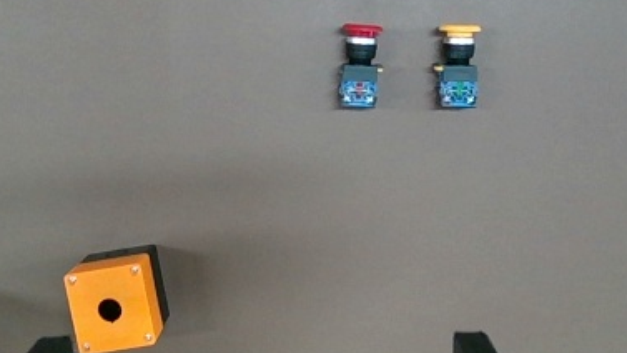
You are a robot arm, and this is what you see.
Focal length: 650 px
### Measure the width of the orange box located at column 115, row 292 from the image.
8.4 centimeters

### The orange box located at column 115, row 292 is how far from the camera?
58.0 centimeters

